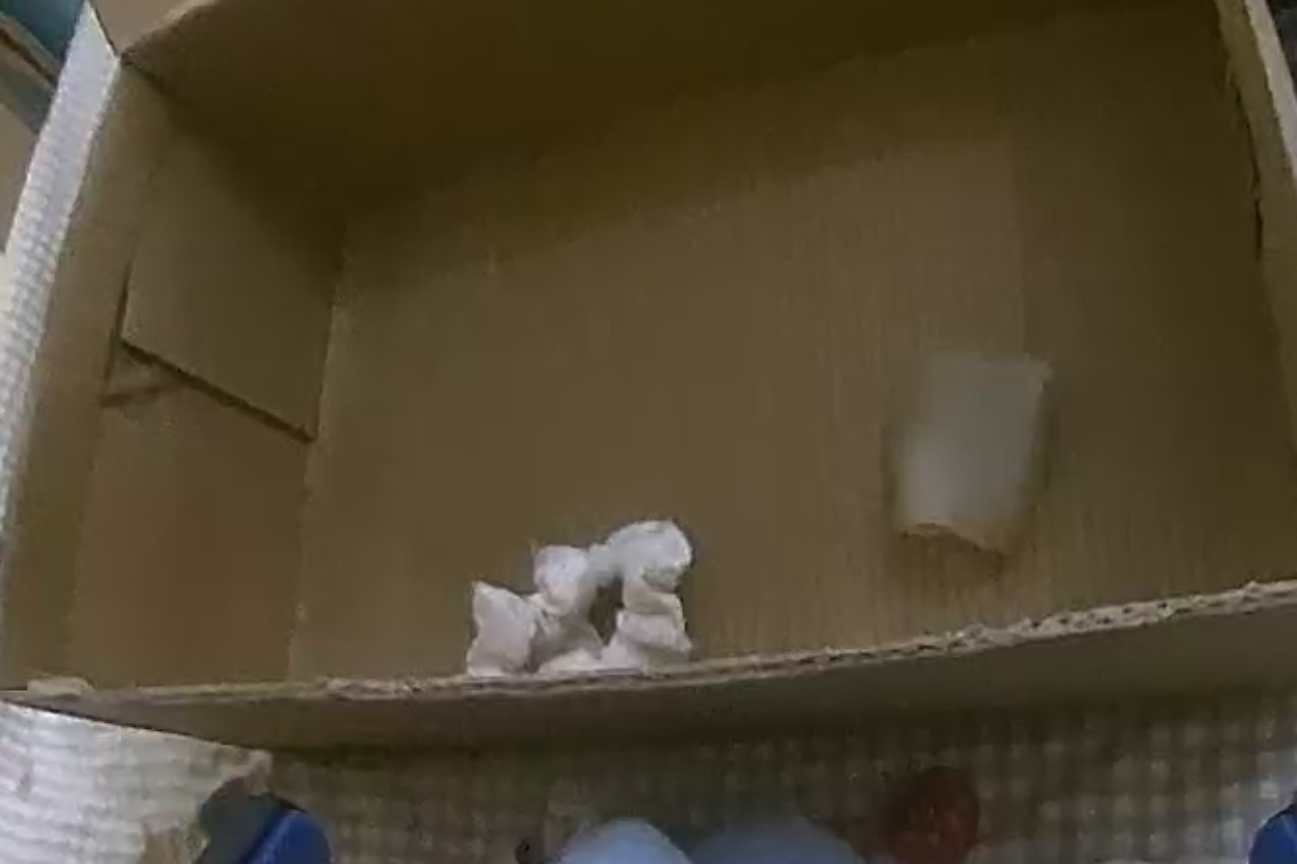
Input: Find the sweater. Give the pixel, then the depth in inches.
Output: I don't see the sweater anywhere in the frame.
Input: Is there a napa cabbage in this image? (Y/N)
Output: N
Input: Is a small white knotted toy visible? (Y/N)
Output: Y
